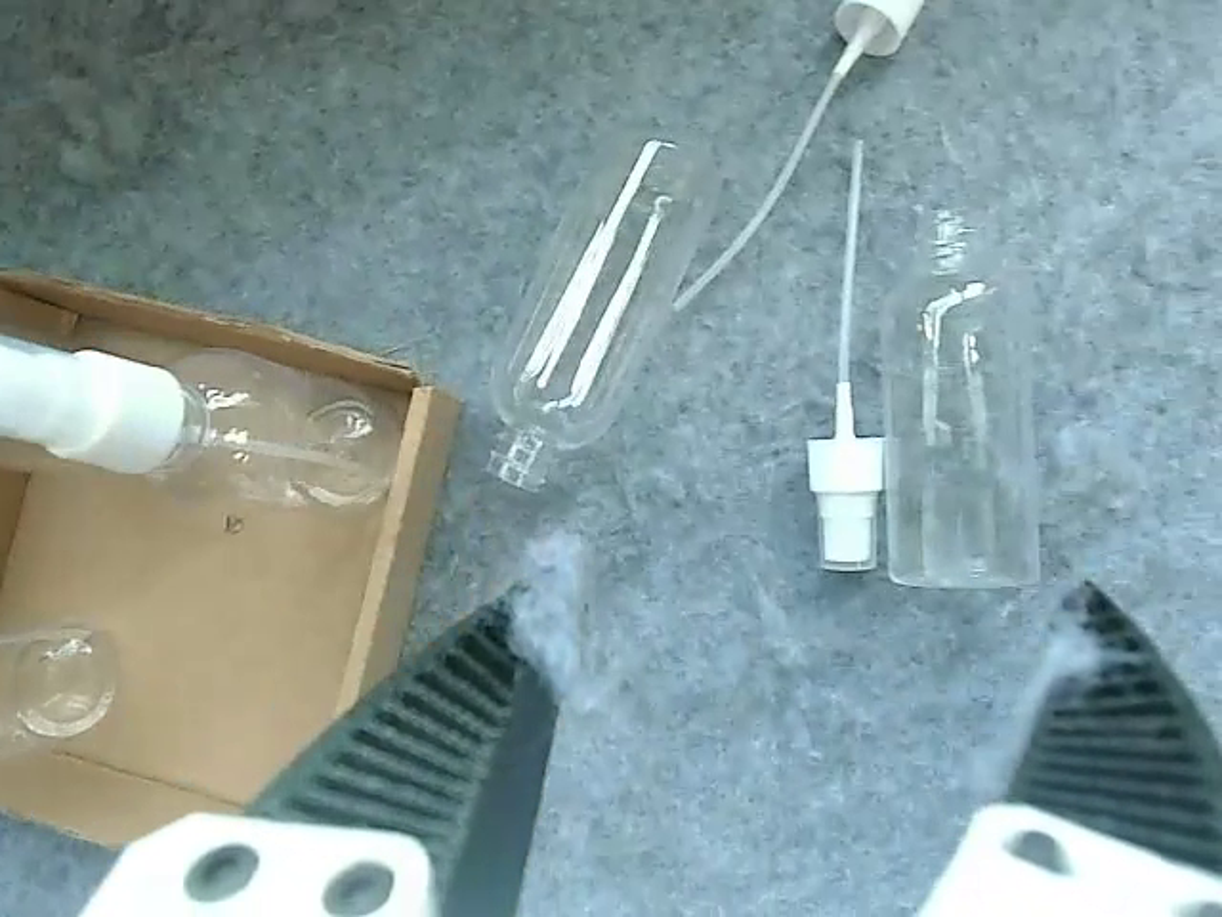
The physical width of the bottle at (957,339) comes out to 1.8 inches.
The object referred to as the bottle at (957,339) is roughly 4.8 inches long.
